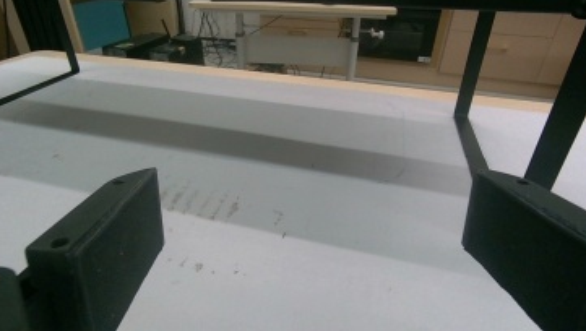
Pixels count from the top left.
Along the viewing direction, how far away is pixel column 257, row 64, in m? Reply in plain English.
From the look of it, pixel column 257, row 64 is 1.95 m from the camera.
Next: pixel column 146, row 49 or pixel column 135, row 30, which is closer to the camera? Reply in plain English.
For pixel column 146, row 49 versus pixel column 135, row 30, closer to the camera is pixel column 146, row 49.
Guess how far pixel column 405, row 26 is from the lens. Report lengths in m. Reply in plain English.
Pixel column 405, row 26 sits 2.56 m from the camera.
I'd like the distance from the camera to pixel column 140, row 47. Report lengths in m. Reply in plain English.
Relative to the camera, pixel column 140, row 47 sits at a depth of 2.01 m.
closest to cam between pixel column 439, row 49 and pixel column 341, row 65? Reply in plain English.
Looking at pixel column 439, row 49 and pixel column 341, row 65, the camera sits closer to pixel column 341, row 65.
